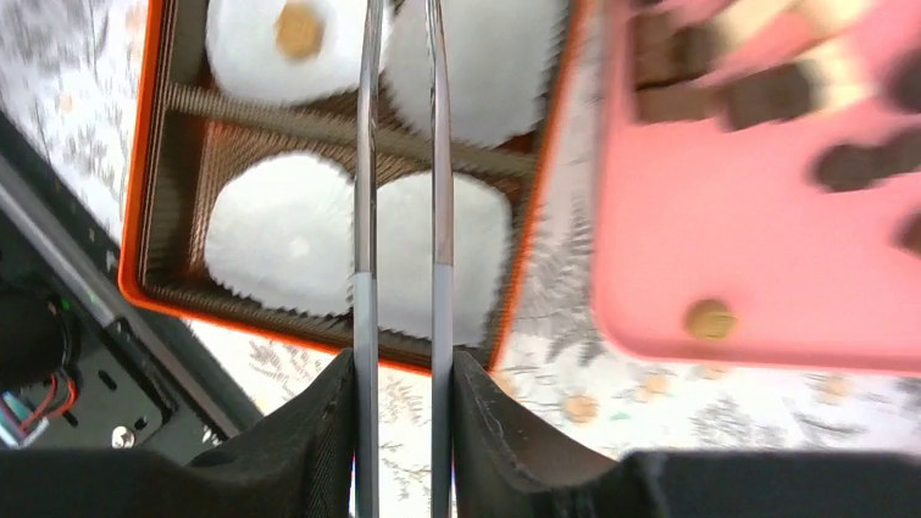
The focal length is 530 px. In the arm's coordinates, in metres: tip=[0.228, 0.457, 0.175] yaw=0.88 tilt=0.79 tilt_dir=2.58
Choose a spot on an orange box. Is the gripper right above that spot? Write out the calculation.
Orange box: at (204, 134)
Spot straight below the gripper: (444, 304)
Error right in the image ≈ -0.136 m
Error up in the image ≈ 0.098 m
Image right, in the arm's axes = (cos(yaw), sin(yaw)) = (cos(0.88), sin(0.88)) = (0.637, 0.771)
Image up, in the arm's axes = (-sin(yaw), cos(yaw)) = (-0.771, 0.637)
Move = error right × image right + error up × image up = -0.136 × (0.637, 0.771) + 0.098 × (-0.771, 0.637) = (-0.162, -0.042) m
New position = tip + move = (0.228, 0.457) + (-0.162, -0.042) = (0.066, 0.415) m
Length of the move = √((-0.162)² + (-0.042)²) = 0.167 m
Lined up (within 0.02 m)? 0.167 ≥ 0.02, so no
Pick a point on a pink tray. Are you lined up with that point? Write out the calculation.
Pink tray: at (739, 237)
Spot straight below the gripper: (444, 304)
Error right in the image ≈ 0.157 m
Error up in the image ≈ 0.038 m
Image right, in the arm's axes = (cos(yaw), sin(yaw)) = (cos(0.88), sin(0.88)) = (0.637, 0.771)
Image up, in the arm's axes = (-sin(yaw), cos(yaw)) = (-0.771, 0.637)
Move = error right × image right + error up × image up = 0.157 × (0.637, 0.771) + 0.038 × (-0.771, 0.637) = (0.071, 0.145) m
New position = tip + move = (0.228, 0.457) + (0.071, 0.145) = (0.299, 0.602) m
Length of the move = √(0.071² + 0.145²) = 0.161 m
Lined up (within 0.02 m)? 0.161 ≥ 0.02, so no
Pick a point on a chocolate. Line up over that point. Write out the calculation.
Chocolate: at (847, 170)
Spot straight below the gripper: (444, 304)
Error right in the image ≈ 0.199 m
Error up in the image ≈ 0.070 m
Image right, in the arm's axes = (cos(yaw), sin(yaw)) = (cos(0.88), sin(0.88)) = (0.637, 0.771)
Image up, in the arm's axes = (-sin(yaw), cos(yaw)) = (-0.771, 0.637)
Move = error right × image right + error up × image up = 0.199 × (0.637, 0.771) + 0.070 × (-0.771, 0.637) = (0.073, 0.198) m
New position = tip + move = (0.228, 0.457) + (0.073, 0.198) = (0.301, 0.655) m
Length of the move = √(0.073² + 0.198²) = 0.211 m
Lined up to begin with (within 0.02 m)? 0.211 ≥ 0.02, so no
